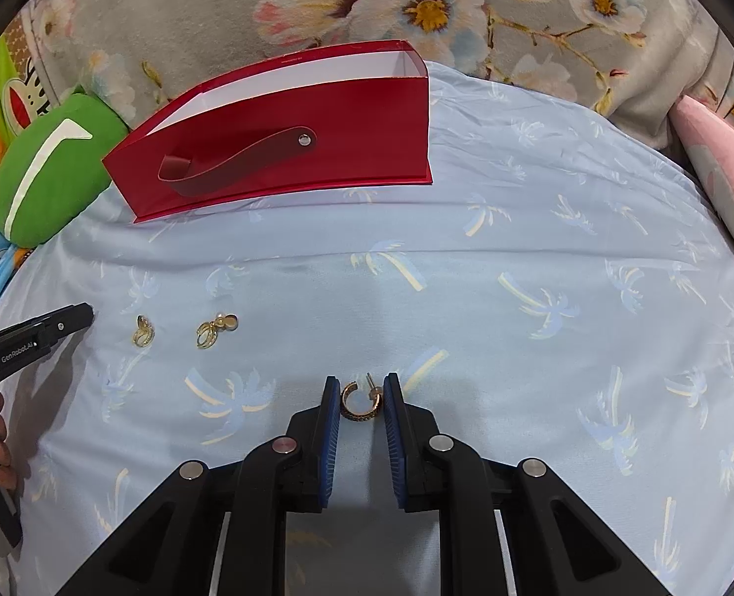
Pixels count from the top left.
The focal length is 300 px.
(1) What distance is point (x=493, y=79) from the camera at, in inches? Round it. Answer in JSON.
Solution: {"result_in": 15}
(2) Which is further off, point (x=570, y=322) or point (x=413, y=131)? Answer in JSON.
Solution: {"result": "point (x=413, y=131)"}
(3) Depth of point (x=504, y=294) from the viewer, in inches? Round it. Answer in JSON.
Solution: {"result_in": 6}
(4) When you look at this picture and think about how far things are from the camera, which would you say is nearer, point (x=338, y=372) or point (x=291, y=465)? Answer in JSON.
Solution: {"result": "point (x=291, y=465)"}
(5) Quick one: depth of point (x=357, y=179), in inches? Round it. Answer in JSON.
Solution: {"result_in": 10}
